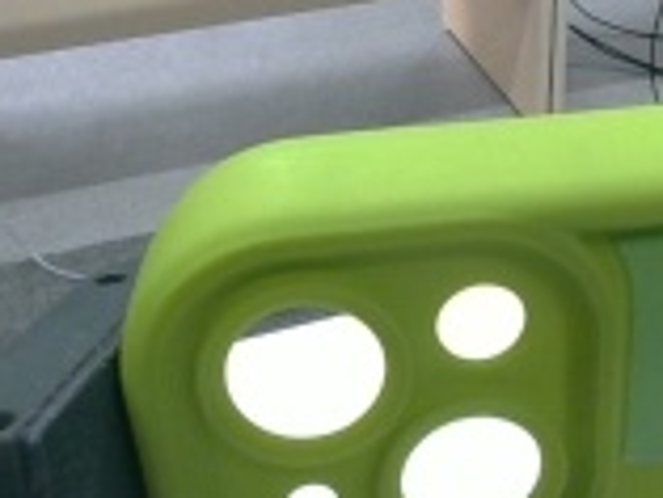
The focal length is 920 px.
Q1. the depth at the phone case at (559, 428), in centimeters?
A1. 7.3 centimeters from the camera.

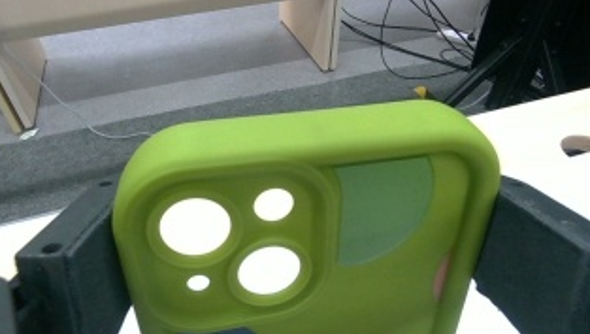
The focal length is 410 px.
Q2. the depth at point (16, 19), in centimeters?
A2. 123.2 centimeters from the camera.

